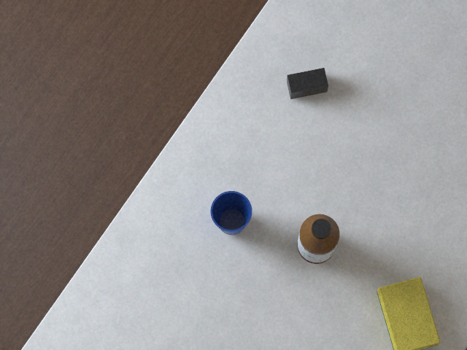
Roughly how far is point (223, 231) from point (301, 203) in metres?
0.148

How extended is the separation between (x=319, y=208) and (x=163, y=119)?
0.800 meters

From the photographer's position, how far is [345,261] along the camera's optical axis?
2.015m

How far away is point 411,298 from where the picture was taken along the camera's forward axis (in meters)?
1.967

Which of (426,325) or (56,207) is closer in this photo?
(426,325)

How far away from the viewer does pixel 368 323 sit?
1.991m

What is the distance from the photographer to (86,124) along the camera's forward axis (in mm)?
2753

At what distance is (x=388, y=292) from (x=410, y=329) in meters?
0.069

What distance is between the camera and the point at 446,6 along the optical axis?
211.7cm

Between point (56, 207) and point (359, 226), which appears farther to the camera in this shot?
point (56, 207)

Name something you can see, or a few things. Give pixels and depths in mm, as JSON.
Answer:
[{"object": "bottle", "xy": [318, 238], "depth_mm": 1885}, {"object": "cup", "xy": [231, 212], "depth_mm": 2033}]

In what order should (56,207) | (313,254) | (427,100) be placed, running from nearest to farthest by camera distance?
(313,254), (427,100), (56,207)

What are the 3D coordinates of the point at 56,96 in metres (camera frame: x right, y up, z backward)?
(-0.403, 0.179, -2.769)

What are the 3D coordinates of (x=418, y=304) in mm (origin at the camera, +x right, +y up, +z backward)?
(299, -209, -1965)

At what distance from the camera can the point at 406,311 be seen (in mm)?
1962

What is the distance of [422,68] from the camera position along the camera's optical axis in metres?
2.091

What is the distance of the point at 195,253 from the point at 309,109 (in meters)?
0.316

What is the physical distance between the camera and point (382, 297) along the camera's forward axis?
1968 millimetres
